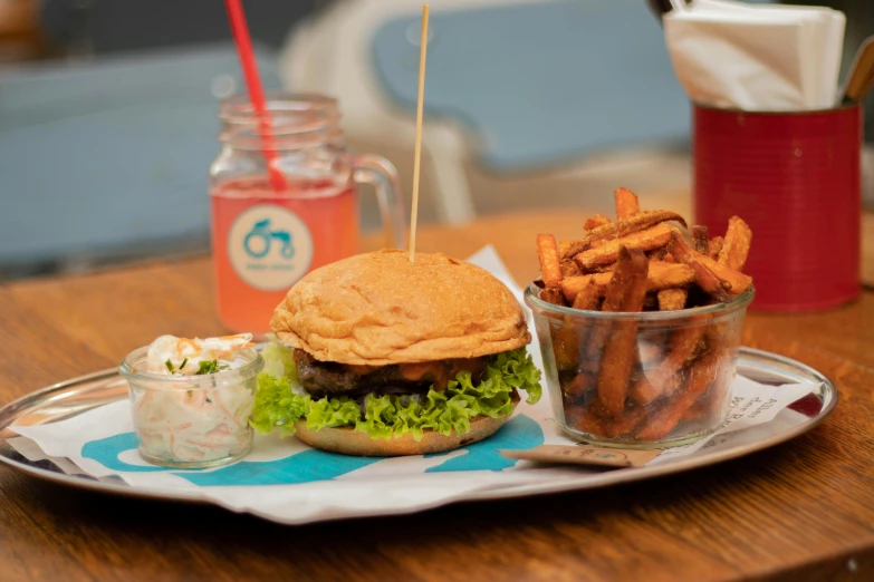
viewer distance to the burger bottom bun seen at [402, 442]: 757 millimeters
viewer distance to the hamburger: 753 millimeters
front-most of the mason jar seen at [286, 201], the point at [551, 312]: the point at [551, 312]
